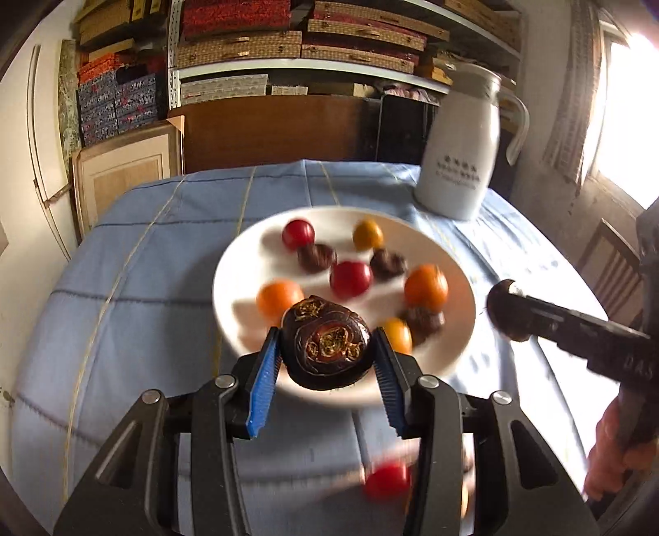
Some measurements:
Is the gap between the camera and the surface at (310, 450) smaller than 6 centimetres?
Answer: No.
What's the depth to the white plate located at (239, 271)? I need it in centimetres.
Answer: 24.3
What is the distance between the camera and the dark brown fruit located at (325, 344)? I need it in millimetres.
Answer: 103
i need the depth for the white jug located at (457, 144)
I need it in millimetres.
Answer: 349
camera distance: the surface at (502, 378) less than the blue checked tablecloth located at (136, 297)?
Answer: Yes.
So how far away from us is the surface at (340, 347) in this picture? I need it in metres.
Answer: 0.102
